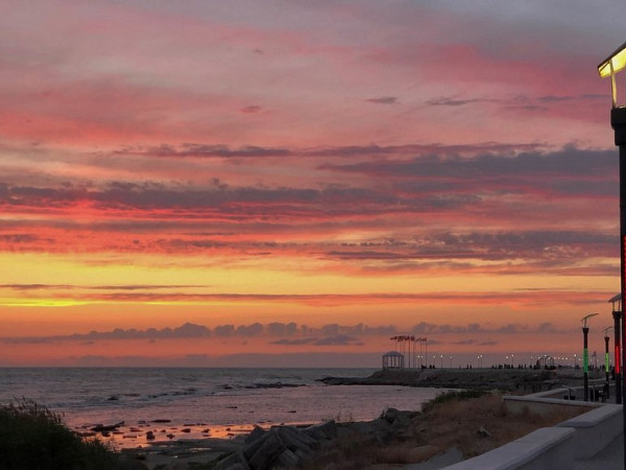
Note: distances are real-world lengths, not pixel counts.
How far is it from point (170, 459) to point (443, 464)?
66.1 ft

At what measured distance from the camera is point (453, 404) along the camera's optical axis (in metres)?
48.4

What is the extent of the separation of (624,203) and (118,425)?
197ft

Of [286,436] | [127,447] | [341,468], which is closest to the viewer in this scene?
[341,468]

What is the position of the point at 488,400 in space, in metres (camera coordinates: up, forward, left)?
(-7.24, 44.07, -7.69)

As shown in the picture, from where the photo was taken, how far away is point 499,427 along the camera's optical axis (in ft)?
103

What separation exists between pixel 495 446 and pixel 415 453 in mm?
4008

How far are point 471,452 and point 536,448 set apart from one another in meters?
13.1

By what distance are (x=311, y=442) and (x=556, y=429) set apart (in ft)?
71.6

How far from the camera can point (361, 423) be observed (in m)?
51.9

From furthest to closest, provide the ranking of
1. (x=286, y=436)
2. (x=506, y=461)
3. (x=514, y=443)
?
1. (x=286, y=436)
2. (x=514, y=443)
3. (x=506, y=461)

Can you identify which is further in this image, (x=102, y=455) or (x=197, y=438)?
(x=197, y=438)

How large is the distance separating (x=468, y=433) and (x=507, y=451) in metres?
19.9

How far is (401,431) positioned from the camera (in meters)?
39.6

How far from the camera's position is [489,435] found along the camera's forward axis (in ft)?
96.2

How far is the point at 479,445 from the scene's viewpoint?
26805mm

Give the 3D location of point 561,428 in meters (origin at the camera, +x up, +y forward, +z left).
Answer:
(-3.16, 16.40, -4.06)

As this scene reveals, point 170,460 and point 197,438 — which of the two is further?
point 197,438

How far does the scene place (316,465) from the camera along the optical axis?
3138 centimetres

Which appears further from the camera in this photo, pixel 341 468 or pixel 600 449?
pixel 341 468

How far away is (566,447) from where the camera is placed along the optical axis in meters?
15.6

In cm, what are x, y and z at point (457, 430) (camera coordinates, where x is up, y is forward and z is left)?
(-665, 3423, -491)

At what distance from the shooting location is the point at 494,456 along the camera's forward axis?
38.8ft
